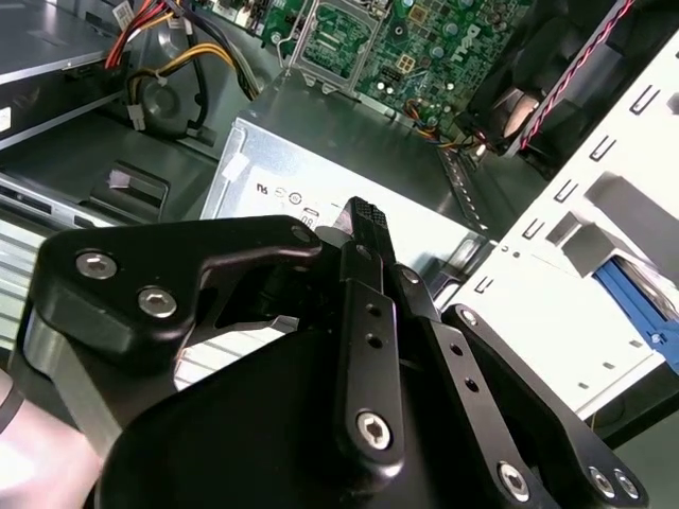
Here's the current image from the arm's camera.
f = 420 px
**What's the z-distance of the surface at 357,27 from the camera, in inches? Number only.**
11

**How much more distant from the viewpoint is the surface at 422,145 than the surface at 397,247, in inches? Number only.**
3

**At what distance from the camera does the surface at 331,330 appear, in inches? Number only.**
4

